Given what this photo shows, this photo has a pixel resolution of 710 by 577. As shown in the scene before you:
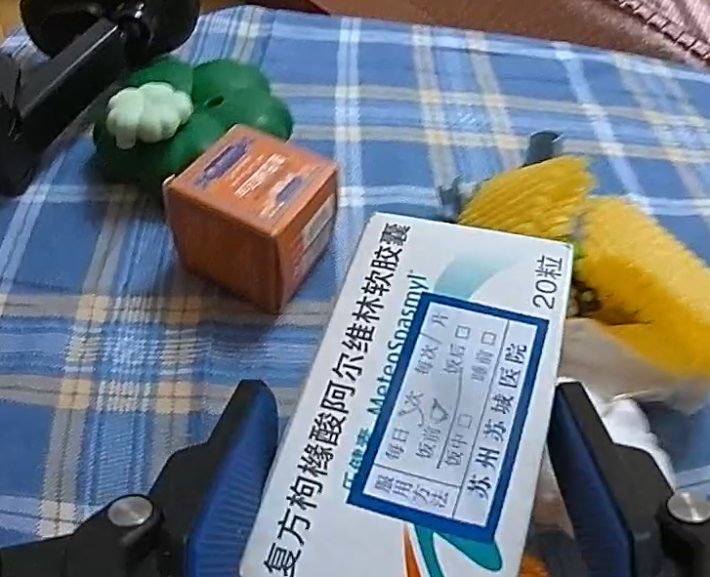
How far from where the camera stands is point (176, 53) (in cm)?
33.4

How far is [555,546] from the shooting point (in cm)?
18.0

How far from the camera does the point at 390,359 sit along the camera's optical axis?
11.5 centimetres

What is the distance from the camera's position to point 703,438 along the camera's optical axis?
0.205 metres

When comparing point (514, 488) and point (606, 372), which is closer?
point (514, 488)

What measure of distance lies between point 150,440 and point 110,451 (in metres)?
0.015

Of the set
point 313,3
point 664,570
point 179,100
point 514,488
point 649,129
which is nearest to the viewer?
point 664,570

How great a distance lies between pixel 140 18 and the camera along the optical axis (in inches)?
11.00

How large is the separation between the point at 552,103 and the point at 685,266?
0.550ft

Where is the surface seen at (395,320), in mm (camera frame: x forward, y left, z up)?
(120, -8, -6)

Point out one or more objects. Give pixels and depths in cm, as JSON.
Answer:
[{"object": "checked table", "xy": [35, 337], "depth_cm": 21.1}]

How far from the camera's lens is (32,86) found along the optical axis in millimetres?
242

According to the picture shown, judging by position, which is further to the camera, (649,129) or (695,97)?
(695,97)

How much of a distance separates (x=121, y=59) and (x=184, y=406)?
0.186m

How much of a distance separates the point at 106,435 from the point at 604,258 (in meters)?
0.181

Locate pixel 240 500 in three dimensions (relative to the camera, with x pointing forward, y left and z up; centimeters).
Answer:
(9.4, 1.9, -3.5)

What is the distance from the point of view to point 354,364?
0.116 m

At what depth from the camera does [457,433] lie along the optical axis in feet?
0.341
